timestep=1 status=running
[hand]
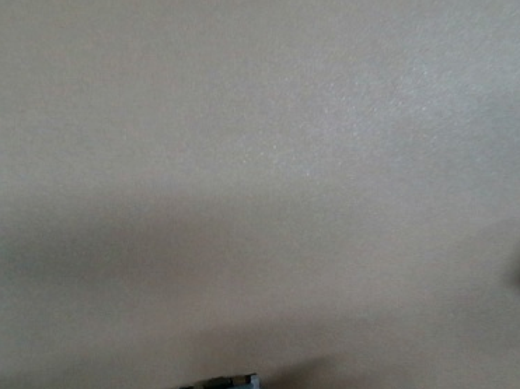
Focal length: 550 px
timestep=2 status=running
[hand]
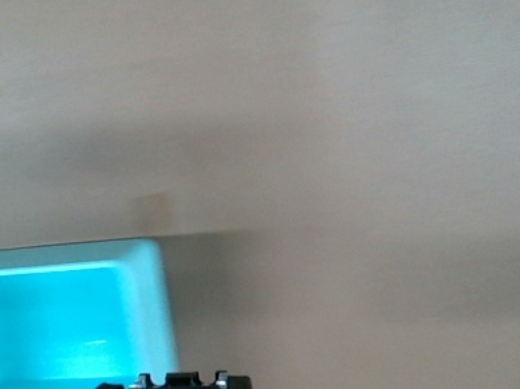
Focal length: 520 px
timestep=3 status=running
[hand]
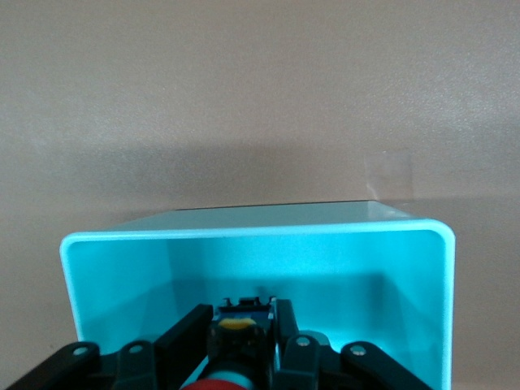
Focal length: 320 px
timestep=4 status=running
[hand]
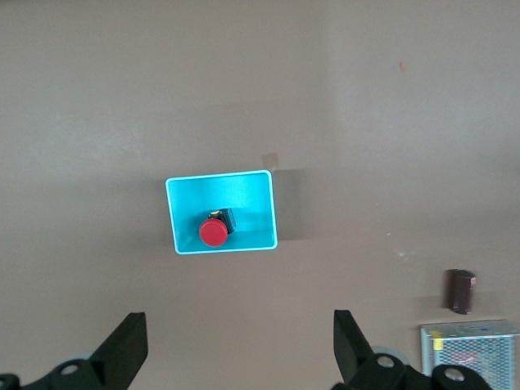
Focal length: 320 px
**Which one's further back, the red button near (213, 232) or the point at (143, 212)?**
point at (143, 212)

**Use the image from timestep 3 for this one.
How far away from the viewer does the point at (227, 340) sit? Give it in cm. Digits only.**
12.5

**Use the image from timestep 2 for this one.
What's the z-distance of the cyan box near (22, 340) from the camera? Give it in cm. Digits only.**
33.7

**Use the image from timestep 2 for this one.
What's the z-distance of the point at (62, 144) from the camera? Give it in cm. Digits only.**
31.3

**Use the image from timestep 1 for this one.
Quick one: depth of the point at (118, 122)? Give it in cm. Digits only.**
20.2

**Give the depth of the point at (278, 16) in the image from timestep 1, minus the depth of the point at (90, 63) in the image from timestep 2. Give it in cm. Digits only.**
-9.9

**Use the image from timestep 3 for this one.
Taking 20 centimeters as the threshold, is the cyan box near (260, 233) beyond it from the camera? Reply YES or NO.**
NO

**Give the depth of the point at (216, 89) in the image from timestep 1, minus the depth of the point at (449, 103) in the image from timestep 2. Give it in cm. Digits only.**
-9.2

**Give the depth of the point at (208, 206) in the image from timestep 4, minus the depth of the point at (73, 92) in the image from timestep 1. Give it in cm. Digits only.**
30.7

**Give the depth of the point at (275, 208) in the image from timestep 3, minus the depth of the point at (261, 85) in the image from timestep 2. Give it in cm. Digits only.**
-12.7

